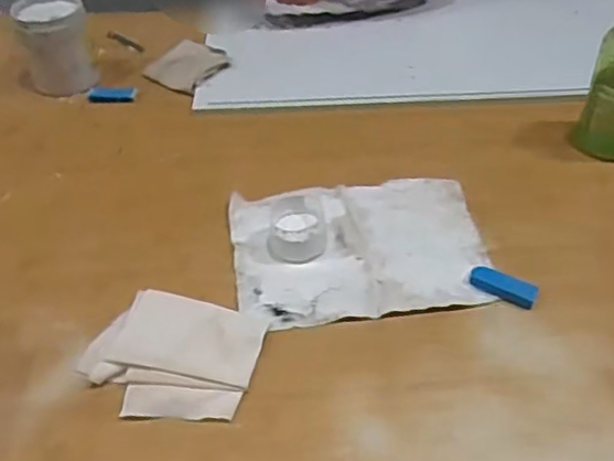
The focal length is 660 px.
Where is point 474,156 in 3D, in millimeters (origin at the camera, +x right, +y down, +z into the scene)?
(216, -96, 836)

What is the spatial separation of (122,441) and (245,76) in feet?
1.961

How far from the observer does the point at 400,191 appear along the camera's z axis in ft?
2.608

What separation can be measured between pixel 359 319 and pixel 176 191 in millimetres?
300

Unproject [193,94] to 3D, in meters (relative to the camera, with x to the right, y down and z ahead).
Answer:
(-0.167, -0.200, 0.969)

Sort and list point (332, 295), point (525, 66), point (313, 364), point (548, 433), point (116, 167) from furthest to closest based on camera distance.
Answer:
point (525, 66) > point (116, 167) > point (332, 295) > point (313, 364) > point (548, 433)

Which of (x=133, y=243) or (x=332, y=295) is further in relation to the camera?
(x=133, y=243)

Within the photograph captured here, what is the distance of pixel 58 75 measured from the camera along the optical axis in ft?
3.199

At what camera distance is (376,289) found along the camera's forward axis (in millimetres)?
681

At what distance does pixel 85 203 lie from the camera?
0.809 meters

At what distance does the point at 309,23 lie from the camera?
1.149m

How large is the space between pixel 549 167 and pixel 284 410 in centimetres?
47.7

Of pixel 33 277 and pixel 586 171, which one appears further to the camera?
pixel 586 171

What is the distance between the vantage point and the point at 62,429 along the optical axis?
575 millimetres

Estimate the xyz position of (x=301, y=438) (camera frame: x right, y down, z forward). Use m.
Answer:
(-0.005, 0.177, 0.559)

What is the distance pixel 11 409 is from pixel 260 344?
227 mm

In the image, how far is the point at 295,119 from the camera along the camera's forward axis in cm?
90.6

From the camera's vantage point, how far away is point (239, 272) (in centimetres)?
70.7

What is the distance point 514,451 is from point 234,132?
1.790 feet

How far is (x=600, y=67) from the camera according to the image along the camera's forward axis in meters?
0.794

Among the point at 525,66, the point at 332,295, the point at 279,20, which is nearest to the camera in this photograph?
the point at 332,295

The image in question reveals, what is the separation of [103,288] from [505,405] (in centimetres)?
42.5

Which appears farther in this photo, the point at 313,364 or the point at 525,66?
the point at 525,66
